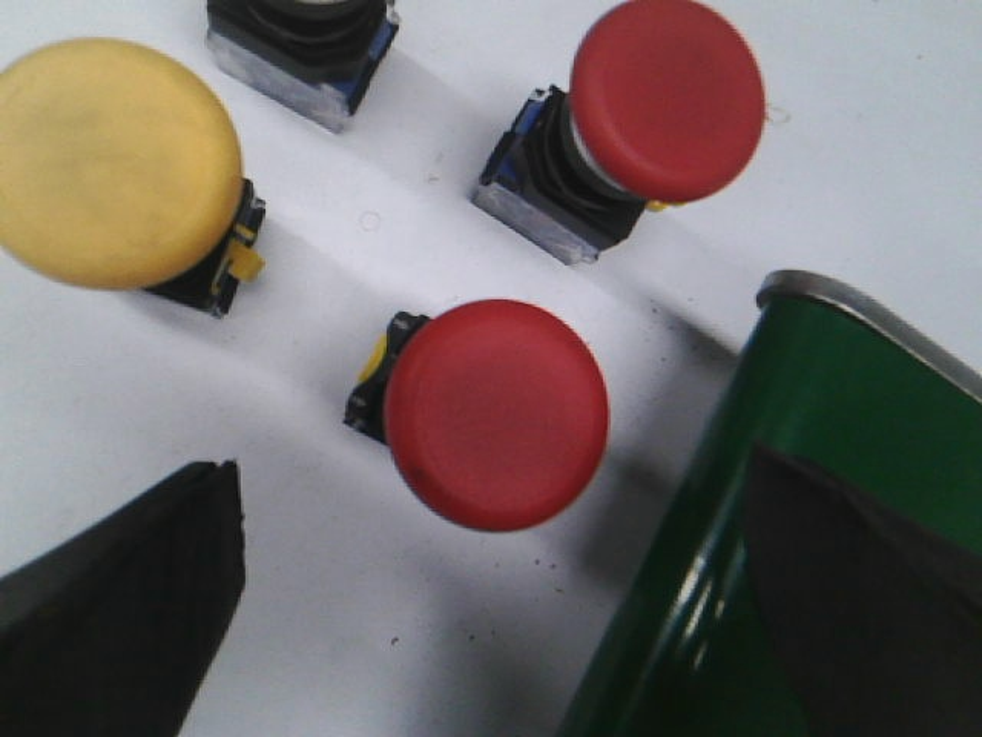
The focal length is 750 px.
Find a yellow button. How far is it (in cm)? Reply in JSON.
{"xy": [120, 160], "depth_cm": 11.2}
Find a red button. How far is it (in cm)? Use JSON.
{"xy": [496, 395], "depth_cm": 12.3}
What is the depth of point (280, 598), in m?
0.182
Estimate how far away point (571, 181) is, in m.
0.162
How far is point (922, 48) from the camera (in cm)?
24.6
